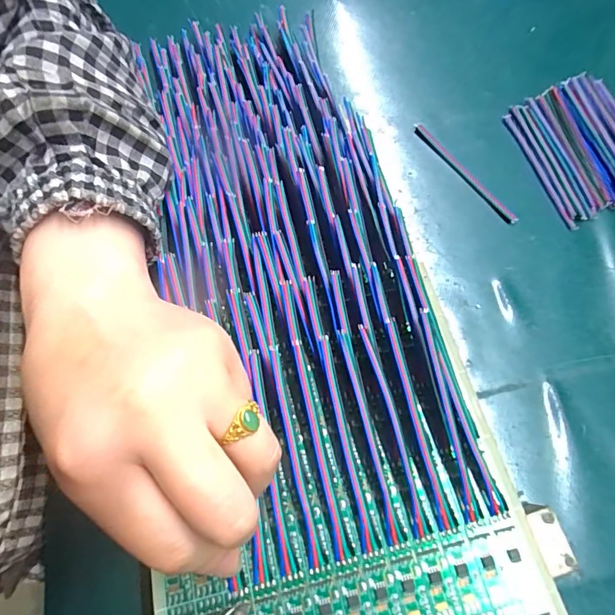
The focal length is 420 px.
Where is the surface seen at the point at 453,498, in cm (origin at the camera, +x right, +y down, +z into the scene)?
(6.7, 8.7, 19.1)

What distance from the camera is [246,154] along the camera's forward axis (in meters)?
0.26

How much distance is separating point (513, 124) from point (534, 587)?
0.28 metres

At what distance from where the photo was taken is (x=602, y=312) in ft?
0.82

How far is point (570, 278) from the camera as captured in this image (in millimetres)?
258

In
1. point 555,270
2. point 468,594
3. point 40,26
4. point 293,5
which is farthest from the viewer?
point 293,5

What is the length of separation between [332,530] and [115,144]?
21.3 centimetres

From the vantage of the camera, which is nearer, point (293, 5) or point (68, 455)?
point (68, 455)

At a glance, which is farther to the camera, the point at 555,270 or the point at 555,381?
the point at 555,270

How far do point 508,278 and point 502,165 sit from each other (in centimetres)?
8.5

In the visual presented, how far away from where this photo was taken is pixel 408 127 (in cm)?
29.7

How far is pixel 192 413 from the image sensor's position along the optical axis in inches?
5.31

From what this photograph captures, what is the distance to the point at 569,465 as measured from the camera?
0.727 feet

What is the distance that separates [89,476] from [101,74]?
0.20 metres

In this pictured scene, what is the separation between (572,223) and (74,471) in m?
0.30

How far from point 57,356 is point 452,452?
0.17 meters

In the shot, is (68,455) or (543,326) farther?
(543,326)

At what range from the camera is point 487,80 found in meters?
0.32

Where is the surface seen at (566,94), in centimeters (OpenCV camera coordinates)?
(18.2, -14.9, 29.3)

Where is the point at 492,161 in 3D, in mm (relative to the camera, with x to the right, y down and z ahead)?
(128, -102, 289)

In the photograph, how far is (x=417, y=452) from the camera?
0.20 meters

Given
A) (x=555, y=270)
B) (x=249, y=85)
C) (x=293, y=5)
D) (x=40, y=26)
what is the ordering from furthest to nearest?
1. (x=293, y=5)
2. (x=249, y=85)
3. (x=555, y=270)
4. (x=40, y=26)

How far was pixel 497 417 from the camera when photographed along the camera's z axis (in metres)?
0.23
